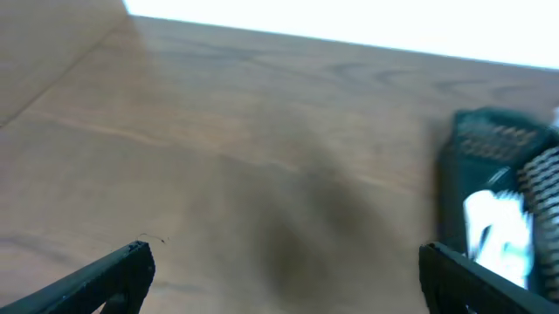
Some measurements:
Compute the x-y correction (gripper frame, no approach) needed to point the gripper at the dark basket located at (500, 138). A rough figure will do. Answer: 11 inches right and 3 inches down
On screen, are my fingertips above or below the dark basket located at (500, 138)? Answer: below
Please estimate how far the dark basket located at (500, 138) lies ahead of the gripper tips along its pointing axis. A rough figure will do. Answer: 11 inches
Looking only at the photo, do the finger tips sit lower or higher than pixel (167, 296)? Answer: higher
